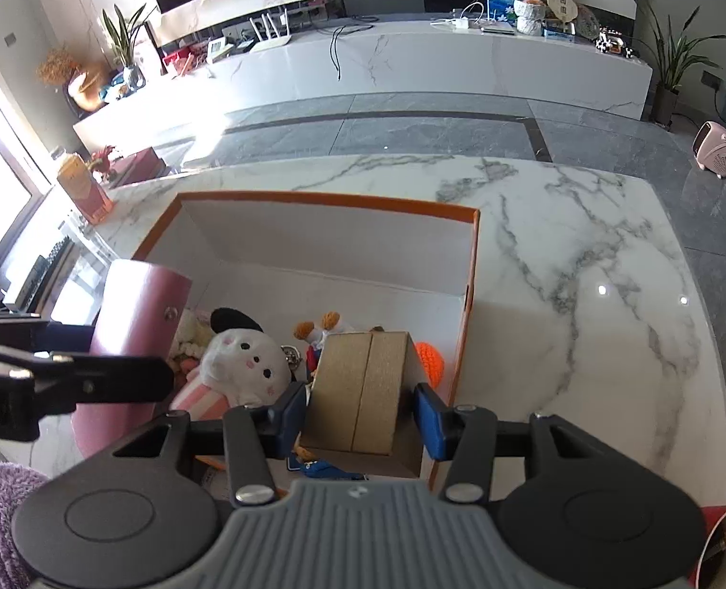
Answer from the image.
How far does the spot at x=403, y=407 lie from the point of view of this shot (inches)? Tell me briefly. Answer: The camera sees the spot at x=403, y=407 at a depth of 5.1in.
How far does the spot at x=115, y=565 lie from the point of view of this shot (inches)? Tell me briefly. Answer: The camera sees the spot at x=115, y=565 at a depth of 1.2in.
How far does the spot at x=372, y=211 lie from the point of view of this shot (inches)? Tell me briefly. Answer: The camera sees the spot at x=372, y=211 at a depth of 10.9in.
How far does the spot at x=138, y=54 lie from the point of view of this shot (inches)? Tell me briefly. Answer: The camera sees the spot at x=138, y=54 at a depth of 57.4in.
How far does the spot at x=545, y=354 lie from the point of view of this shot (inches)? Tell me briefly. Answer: The camera sees the spot at x=545, y=354 at a depth of 11.5in.
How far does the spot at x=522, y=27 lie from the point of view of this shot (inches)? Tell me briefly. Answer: The camera sees the spot at x=522, y=27 at a depth of 43.7in.
